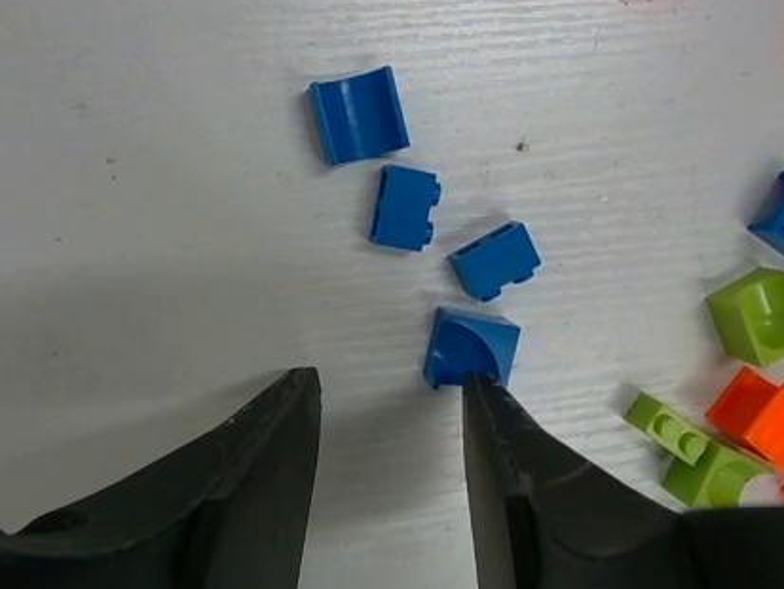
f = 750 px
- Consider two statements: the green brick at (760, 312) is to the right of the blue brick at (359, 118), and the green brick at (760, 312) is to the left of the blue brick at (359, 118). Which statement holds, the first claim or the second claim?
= the first claim
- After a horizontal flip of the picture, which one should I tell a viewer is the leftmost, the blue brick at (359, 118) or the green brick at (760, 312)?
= the green brick
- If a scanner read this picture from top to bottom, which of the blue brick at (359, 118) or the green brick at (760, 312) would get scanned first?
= the blue brick
